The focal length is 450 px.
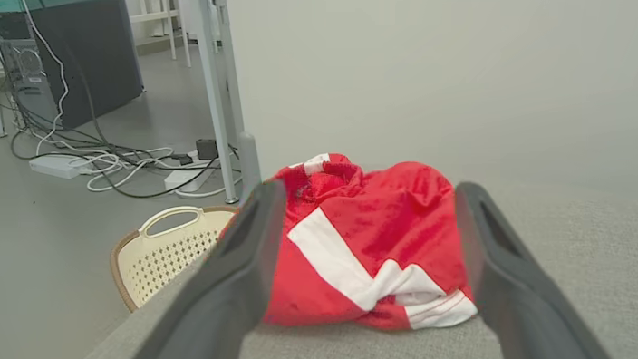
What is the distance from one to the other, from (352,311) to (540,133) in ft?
1.875

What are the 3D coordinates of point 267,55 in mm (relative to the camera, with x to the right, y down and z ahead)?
(-98, -247, 903)

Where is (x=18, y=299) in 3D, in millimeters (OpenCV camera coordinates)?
(-632, 255, 1034)

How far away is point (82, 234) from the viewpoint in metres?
1.226

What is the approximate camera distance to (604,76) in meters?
0.611

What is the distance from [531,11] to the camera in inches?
24.69

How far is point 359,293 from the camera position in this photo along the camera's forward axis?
0.278 m

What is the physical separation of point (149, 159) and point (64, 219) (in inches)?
12.54

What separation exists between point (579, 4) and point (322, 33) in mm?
437

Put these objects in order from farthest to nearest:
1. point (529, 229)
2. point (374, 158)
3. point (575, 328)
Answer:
point (374, 158)
point (529, 229)
point (575, 328)

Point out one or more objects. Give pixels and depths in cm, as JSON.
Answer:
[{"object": "dark computer tower", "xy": [68, 59], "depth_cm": 185.5}, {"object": "garment", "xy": [366, 249], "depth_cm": 31.1}]

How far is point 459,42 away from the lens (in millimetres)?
701

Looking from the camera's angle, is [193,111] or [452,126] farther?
[193,111]

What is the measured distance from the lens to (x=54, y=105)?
1.847m

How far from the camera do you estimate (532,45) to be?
0.646 m

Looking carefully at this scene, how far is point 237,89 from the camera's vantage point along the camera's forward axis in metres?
0.981

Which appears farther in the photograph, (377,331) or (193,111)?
(193,111)

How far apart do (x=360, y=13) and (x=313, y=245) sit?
1.858ft
